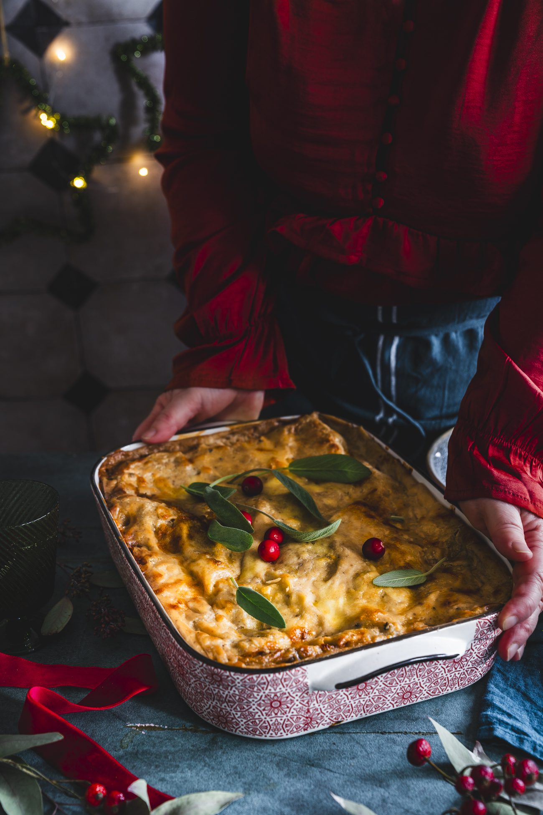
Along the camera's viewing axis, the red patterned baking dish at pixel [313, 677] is 27.6 in out.
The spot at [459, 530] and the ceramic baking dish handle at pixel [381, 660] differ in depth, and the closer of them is the ceramic baking dish handle at pixel [381, 660].
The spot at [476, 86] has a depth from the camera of 33.5 in.
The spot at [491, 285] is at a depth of 36.6 in.
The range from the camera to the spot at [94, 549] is 37.9 in.
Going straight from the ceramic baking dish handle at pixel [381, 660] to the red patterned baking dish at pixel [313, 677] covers 2.1 in.
